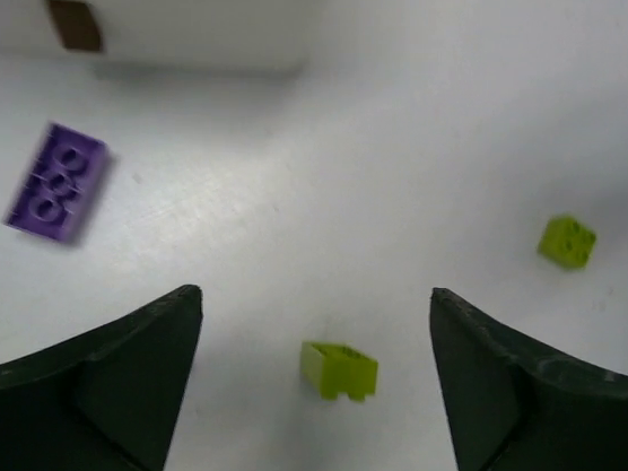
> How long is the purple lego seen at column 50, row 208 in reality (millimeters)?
It's about 62mm long.
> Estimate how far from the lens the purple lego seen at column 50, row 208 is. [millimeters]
Approximately 253mm.
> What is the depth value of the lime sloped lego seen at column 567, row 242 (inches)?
Approximately 13.0in.
